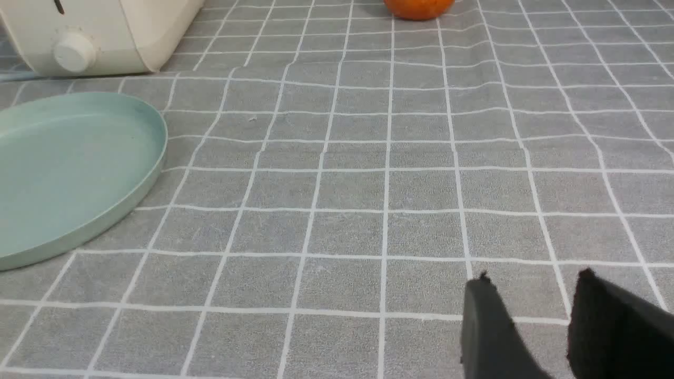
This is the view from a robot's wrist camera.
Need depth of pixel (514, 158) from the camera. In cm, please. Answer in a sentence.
Pixel (514, 158) lies at roughly 34.8 centimetres from the camera.
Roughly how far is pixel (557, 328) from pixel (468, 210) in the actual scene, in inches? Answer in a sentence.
The 3D distance between pixel (557, 328) and pixel (468, 210) comes to 3.7 inches.
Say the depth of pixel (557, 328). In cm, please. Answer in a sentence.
From where the picture was taken, pixel (557, 328) is about 24.7 centimetres away.
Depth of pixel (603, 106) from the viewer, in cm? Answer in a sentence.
Pixel (603, 106) lies at roughly 39.4 centimetres from the camera.
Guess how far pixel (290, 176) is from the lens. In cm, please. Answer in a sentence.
The depth of pixel (290, 176) is 35.0 centimetres.
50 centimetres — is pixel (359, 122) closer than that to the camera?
Yes
